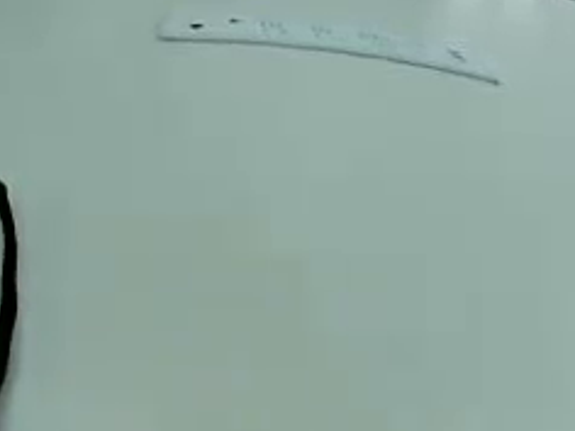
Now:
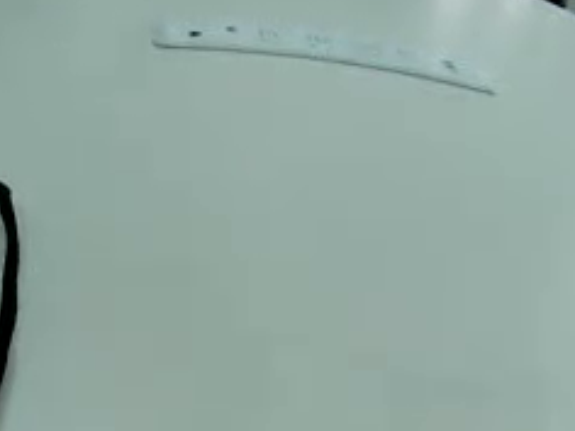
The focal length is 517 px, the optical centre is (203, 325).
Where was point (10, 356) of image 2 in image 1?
[12, 355]
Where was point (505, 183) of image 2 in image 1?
[515, 176]
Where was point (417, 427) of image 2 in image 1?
[426, 425]
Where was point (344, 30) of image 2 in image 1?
[351, 21]
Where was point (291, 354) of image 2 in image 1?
[297, 351]
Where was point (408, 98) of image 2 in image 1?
[416, 90]
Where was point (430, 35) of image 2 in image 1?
[437, 26]
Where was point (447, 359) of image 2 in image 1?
[456, 355]
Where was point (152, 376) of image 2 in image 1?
[156, 374]
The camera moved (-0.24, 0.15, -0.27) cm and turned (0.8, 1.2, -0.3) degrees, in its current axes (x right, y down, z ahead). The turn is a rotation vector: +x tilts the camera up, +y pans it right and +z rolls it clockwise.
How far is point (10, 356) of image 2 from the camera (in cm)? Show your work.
Same point in image 1: (12, 355)
Lens distortion: too large to triangulate
Depth by eye ≈ 19.5 cm
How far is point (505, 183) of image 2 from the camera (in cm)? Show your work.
Same point in image 1: (515, 176)
Lens distortion: too large to triangulate
Depth by eye ≈ 27.8 cm
